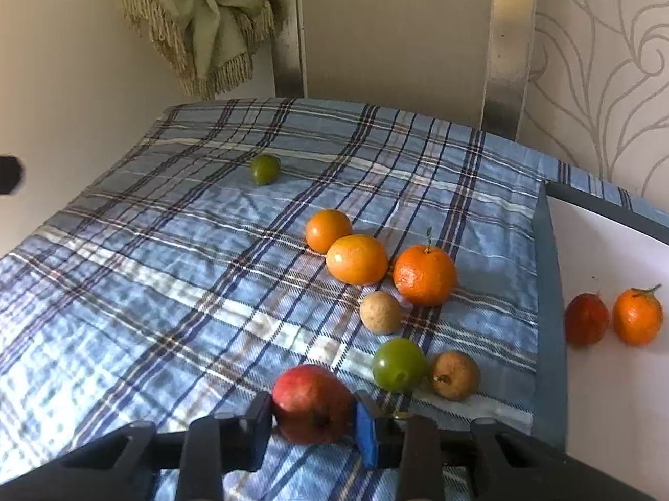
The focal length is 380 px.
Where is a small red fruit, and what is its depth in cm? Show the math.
Location: (313, 407)
Endpoints: (308, 364), (318, 443)
Size in the image = √((318 − 308)² + (443 − 364)²) = 80 px
True size ≈ 3.0 cm
Distance from the camera = focal length × true size / size in the image = 380 × 3.0 / 80 = 14.2 cm
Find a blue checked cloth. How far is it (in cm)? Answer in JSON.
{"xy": [163, 301], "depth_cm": 23.7}
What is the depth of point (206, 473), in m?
0.067
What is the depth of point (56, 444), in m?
0.157
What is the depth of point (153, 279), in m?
0.254
